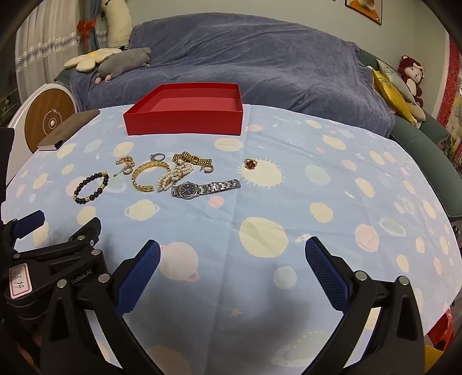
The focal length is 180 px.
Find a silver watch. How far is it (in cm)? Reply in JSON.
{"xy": [188, 190], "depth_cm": 21.9}
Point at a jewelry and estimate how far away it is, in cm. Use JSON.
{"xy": [80, 201], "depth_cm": 19.0}
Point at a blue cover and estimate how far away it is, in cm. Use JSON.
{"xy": [297, 68], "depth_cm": 97.0}
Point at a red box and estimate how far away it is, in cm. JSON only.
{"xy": [214, 100], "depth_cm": 47.1}
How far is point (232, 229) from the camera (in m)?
0.190
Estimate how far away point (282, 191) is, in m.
0.235
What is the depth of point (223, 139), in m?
0.319
